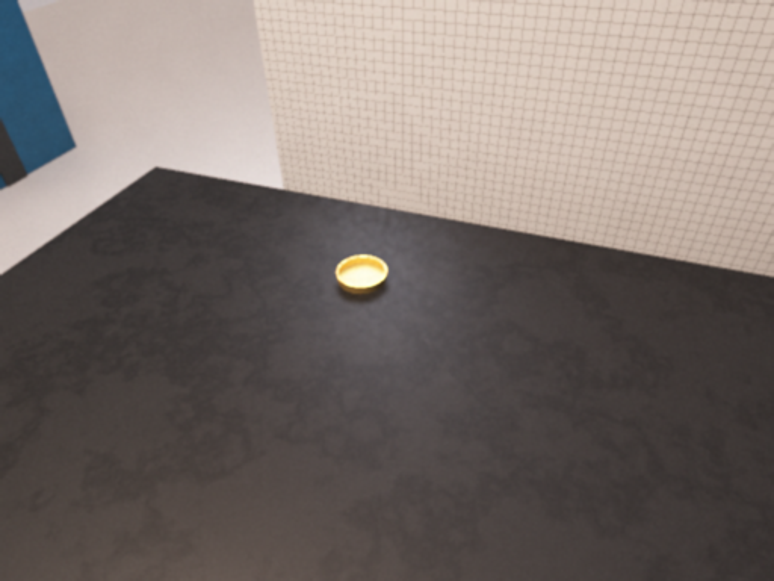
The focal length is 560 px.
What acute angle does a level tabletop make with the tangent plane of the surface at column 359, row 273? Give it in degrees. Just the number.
0
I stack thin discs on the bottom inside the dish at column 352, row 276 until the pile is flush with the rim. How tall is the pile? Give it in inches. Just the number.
0.3
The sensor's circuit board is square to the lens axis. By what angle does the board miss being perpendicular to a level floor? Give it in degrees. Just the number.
40
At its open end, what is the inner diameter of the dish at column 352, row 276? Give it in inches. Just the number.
2.1
